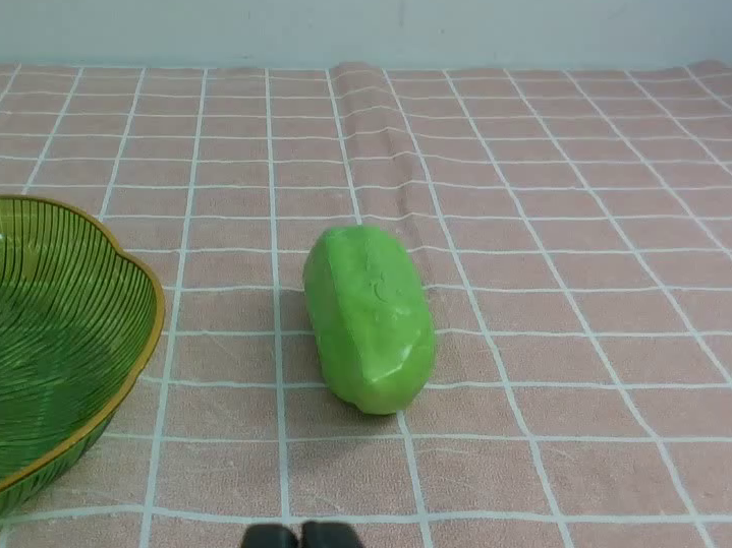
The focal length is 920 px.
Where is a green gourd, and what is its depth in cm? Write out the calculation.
Position in the image: (369, 309)
Endpoints: (313, 332), (427, 305)
Size in the image = √((427 - 313)² + (332 - 305)²) = 117 px
Real size ≈ 4.6 cm
Distance from the camera = focal length · real size / size in the image = 920 · 4.6 / 117 = 36.2 cm
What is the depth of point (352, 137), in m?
0.61
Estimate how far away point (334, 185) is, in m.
0.55
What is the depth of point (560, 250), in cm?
48.6
